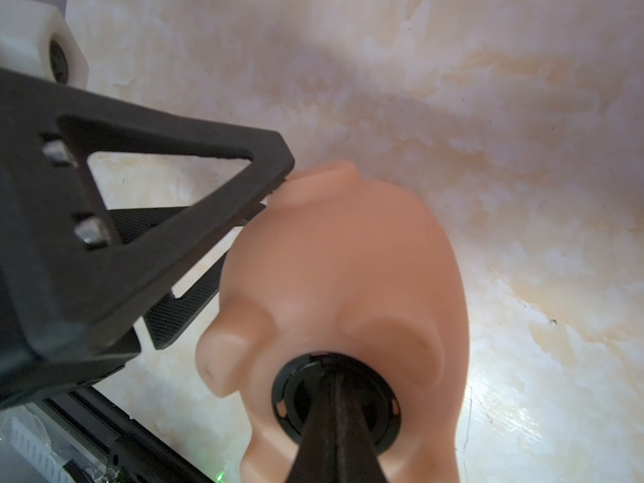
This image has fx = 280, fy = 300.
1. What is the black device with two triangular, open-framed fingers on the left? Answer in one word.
Gripper
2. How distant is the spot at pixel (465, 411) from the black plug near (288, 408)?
roughly 13.1 cm
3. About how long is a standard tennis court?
About 24 metres
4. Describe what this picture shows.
A black robot gripper reaches toward a smooth peach-pink plastic object with a round black cap, lying on a pale marbled surface.
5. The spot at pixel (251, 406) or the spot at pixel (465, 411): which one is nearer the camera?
the spot at pixel (251, 406)
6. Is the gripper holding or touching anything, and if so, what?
The black gripper's fingers are at the edge of a peach-pink object and appear to be touching it.
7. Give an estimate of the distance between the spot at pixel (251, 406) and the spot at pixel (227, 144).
roughly 8.1 cm
